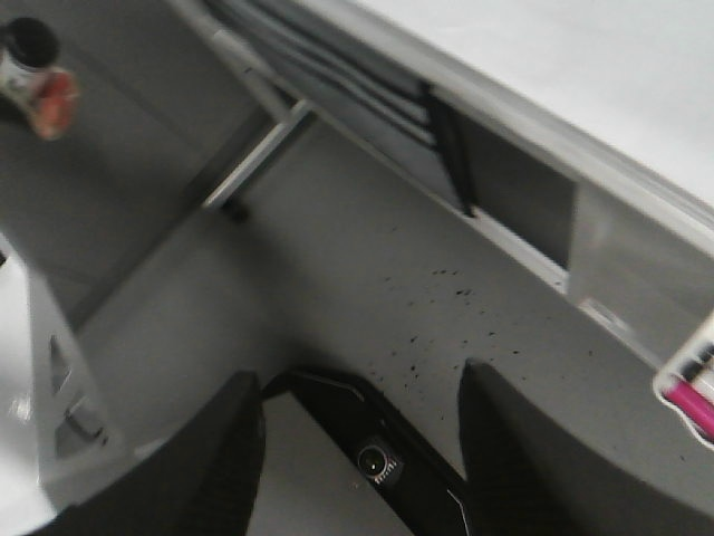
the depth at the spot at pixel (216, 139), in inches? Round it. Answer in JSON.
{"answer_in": 48}
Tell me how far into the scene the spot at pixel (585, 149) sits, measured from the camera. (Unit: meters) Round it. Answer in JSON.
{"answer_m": 0.26}
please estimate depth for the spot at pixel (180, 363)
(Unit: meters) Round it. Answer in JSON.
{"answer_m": 1.23}
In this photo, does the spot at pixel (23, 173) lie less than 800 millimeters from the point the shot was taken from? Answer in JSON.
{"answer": false}
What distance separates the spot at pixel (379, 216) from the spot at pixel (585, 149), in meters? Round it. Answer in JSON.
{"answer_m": 0.91}
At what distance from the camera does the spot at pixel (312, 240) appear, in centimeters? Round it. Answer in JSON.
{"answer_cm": 121}
